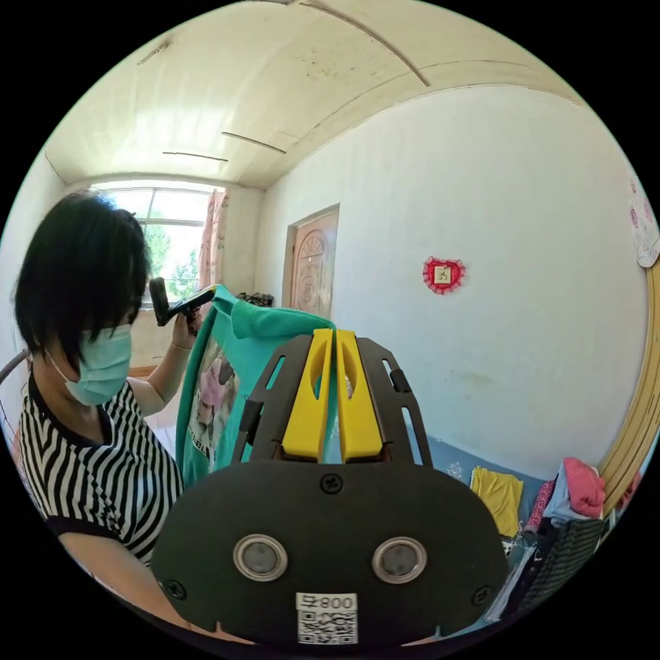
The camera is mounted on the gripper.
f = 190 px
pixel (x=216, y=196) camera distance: 249 centimetres
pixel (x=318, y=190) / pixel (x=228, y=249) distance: 193 centimetres
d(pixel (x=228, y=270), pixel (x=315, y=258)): 181 centimetres
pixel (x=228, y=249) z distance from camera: 289 centimetres
